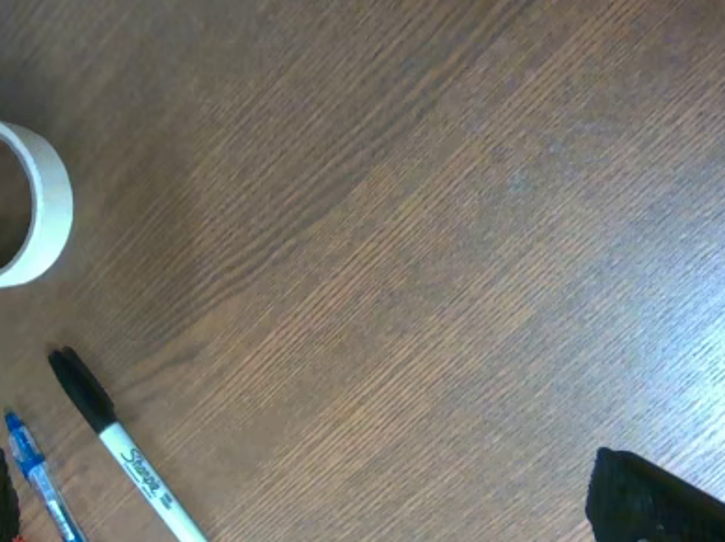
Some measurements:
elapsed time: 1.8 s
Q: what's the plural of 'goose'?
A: geese
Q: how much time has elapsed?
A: 1.8 s
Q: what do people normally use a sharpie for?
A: it's for writing or drawing permanent marks on things.
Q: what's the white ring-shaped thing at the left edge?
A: a roll of tape
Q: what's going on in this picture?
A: a wooden surface seen from above, with a roll of white tape, a black-capped sharpie and a blue pen along the left side, and dark shapes at the bottom corners.
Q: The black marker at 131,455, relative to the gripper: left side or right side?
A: left
